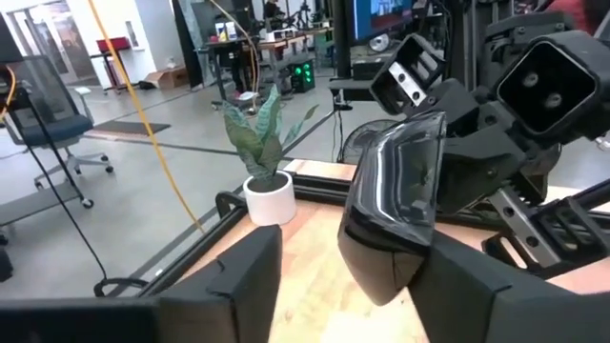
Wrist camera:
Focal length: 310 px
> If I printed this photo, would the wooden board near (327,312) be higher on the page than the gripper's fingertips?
no
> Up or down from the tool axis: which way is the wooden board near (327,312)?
down
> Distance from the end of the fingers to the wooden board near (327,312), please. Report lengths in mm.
343
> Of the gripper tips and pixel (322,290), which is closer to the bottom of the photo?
pixel (322,290)
